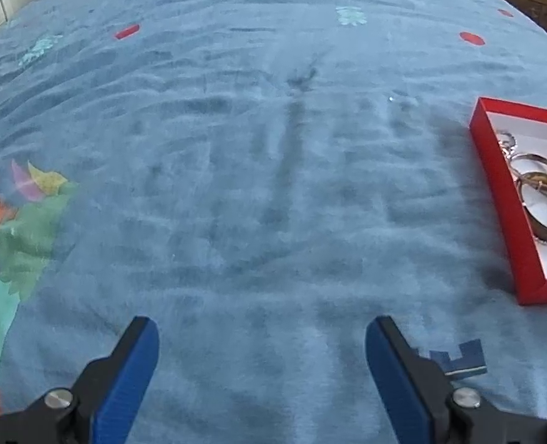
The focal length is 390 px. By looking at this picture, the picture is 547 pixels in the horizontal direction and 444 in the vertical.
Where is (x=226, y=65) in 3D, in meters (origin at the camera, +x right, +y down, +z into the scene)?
(-0.054, -0.182, 0.417)

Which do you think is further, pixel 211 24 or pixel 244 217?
pixel 211 24

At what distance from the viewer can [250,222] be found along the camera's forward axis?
0.279 m

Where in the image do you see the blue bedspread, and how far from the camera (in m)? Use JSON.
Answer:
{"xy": [242, 150], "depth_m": 0.326}

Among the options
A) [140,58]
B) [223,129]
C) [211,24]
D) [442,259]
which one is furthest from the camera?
[211,24]

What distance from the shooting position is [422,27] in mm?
520

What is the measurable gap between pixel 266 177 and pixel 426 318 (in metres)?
0.162

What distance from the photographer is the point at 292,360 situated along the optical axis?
0.214 meters

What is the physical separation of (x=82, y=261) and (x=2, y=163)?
0.189 meters

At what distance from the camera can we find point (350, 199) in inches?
11.23

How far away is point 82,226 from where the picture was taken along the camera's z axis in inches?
11.08

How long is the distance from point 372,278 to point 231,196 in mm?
124

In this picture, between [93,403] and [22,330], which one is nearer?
[93,403]

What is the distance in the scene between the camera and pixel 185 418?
0.193 meters

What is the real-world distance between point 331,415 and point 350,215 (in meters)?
0.142

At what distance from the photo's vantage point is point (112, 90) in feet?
1.313

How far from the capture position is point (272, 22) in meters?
0.505

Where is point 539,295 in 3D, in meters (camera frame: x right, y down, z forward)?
(0.183, 0.050, 0.214)
